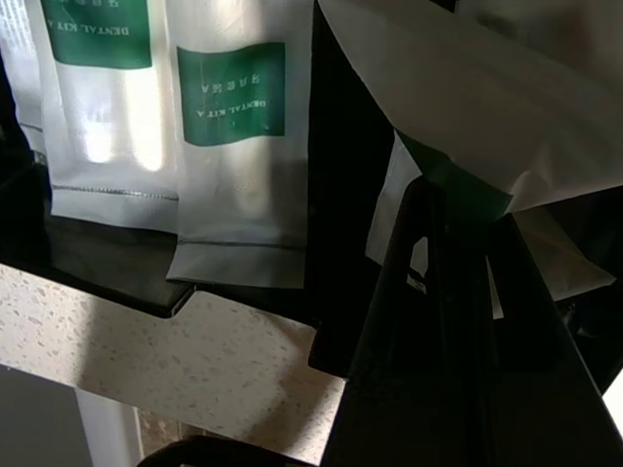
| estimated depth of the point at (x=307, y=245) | 20.1 centimeters |
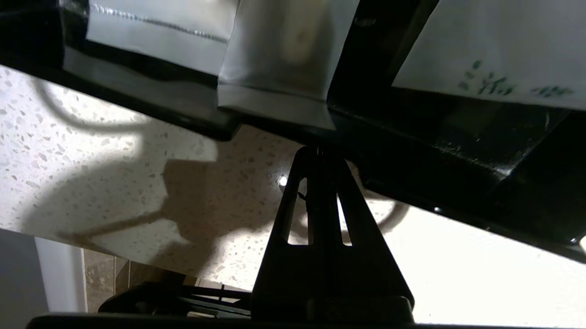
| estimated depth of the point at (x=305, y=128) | 10.3 centimeters |
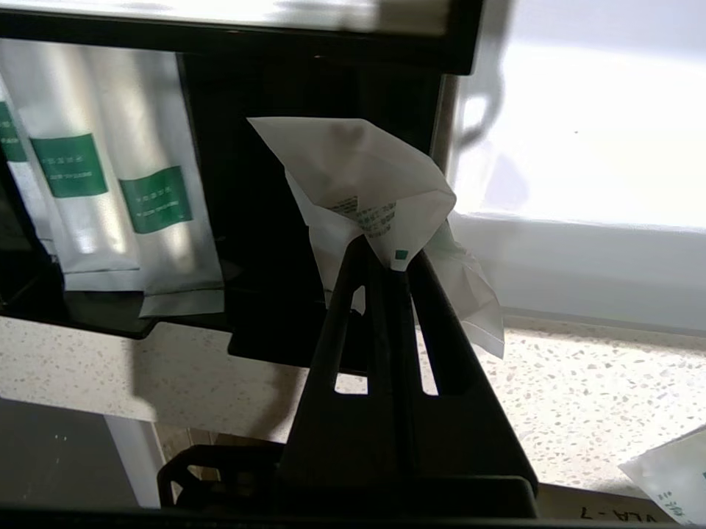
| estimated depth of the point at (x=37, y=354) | 34.0 centimeters |
